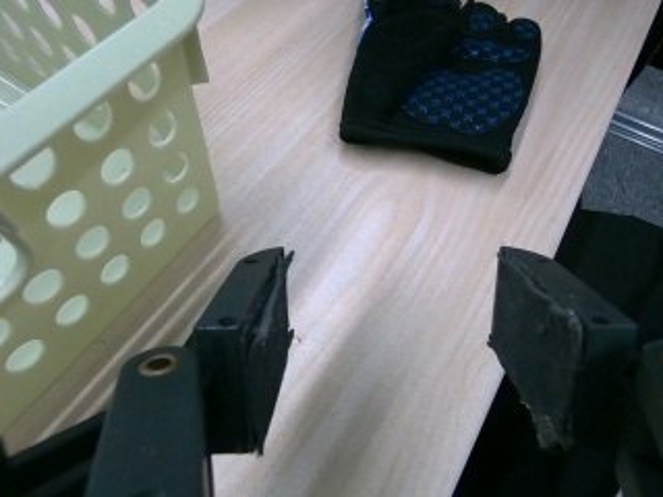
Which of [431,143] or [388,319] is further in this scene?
[431,143]

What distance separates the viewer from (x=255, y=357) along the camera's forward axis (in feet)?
0.252

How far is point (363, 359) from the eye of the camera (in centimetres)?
14.1

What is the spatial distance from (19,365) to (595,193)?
3.607ft

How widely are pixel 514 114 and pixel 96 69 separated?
0.156 m

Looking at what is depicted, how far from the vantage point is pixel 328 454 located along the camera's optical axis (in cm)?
12.7

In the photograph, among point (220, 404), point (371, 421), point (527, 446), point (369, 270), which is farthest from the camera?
point (527, 446)

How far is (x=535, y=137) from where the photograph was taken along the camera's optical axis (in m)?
0.191

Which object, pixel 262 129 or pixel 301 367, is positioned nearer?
pixel 301 367

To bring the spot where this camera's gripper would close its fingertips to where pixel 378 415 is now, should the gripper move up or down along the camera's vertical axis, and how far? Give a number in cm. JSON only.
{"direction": "down", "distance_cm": 4.2}

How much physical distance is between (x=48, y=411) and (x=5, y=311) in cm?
4.4

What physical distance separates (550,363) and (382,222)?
0.099 m

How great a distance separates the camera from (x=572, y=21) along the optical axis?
236 millimetres

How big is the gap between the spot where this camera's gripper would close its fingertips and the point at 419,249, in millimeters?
52

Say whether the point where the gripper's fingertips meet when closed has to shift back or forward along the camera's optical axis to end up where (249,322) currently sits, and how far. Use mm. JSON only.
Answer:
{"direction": "back", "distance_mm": 36}

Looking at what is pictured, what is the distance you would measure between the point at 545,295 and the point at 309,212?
0.106 m

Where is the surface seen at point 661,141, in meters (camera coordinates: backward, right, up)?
(-1.060, 0.818, 0.264)

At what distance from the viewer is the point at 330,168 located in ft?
0.592

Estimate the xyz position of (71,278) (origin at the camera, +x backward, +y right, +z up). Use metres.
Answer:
(-0.117, -0.065, -0.008)

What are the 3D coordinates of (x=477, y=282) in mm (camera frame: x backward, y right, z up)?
(-156, 51, -12)

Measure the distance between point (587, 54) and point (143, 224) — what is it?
225 millimetres

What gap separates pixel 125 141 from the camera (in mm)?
108

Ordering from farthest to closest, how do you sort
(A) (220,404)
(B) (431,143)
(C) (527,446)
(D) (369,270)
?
1. (C) (527,446)
2. (B) (431,143)
3. (D) (369,270)
4. (A) (220,404)

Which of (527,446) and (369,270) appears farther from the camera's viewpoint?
(527,446)

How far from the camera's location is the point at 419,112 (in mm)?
185

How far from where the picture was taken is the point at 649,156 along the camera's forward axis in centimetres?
103.5

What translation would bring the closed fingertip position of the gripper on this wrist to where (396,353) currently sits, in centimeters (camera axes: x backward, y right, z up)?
(-2.9, 0.5, -2.6)
